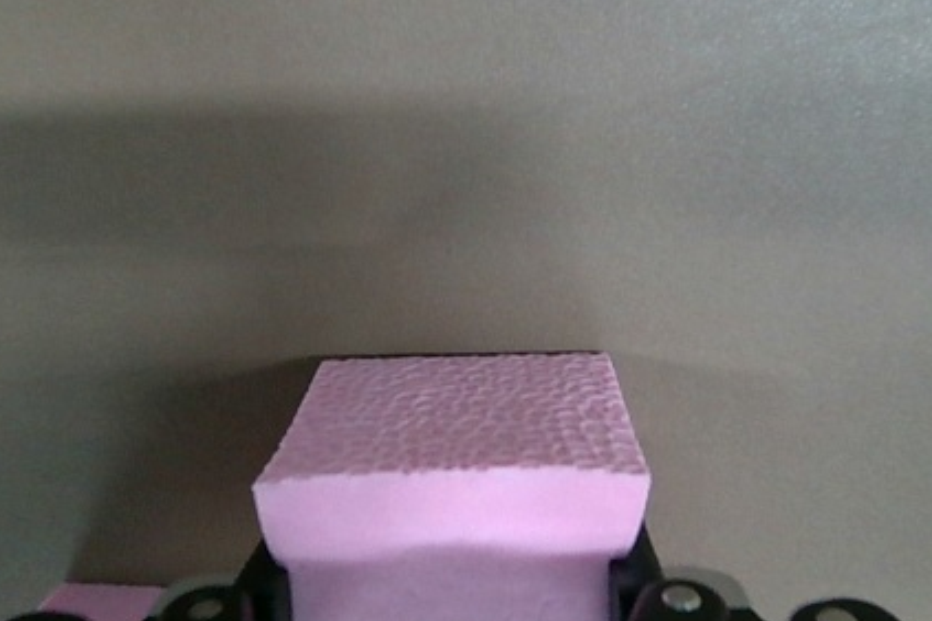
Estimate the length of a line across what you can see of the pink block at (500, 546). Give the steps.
Physical span ≈ 5.4 cm
Opposite edges: (267, 546), (631, 546)
Span in pixels = 631 - 267 = 364 px
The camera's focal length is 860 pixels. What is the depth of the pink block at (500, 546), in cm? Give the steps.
Distance from the camera = focal length * physical span / span in pixels = 860 * 5.4 / 364 = 12.8 cm
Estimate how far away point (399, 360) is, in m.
0.176
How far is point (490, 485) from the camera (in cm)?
12.3
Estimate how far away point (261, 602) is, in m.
0.120
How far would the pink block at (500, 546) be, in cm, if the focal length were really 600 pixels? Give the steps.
Distance from the camera = focal length * physical span / span in pixels = 600 * 5.4 / 364 = 8.9 cm
